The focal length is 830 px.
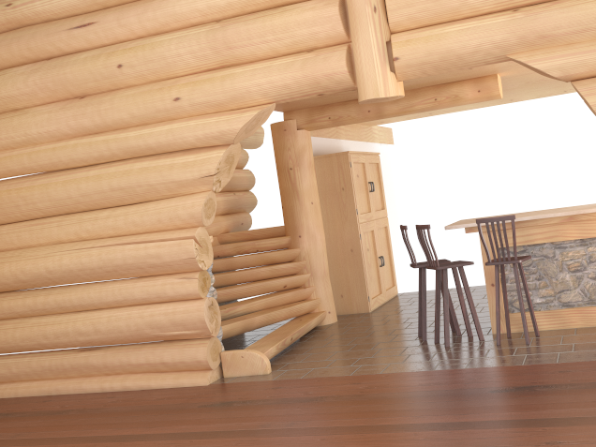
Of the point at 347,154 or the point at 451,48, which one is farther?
the point at 347,154

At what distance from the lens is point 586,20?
7.12m

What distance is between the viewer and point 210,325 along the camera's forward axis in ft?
28.1

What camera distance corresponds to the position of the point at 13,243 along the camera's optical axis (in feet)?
30.9

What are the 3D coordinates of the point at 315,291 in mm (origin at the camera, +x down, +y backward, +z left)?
(956, -11622, -242)

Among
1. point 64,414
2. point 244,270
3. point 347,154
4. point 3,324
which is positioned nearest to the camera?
point 64,414

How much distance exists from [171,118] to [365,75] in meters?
2.17

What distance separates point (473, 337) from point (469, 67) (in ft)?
10.2

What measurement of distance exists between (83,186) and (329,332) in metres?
3.83

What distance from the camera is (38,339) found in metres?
9.25

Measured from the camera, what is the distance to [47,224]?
30.5 feet

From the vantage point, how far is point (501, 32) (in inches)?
290

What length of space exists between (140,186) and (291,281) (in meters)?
3.31

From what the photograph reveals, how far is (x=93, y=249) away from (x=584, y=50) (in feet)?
17.3

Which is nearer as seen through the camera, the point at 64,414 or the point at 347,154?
the point at 64,414

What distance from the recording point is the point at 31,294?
9321 mm

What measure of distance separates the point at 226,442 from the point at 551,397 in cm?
249

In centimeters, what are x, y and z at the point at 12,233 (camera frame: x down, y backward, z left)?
(12, -943, 323)

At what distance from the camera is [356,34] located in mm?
7739

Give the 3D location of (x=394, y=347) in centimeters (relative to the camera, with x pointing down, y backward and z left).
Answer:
(137, -924, -108)

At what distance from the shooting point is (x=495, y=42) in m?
7.39

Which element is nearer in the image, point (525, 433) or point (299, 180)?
point (525, 433)

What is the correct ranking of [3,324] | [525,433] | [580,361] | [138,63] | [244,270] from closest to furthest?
[525,433], [580,361], [138,63], [3,324], [244,270]
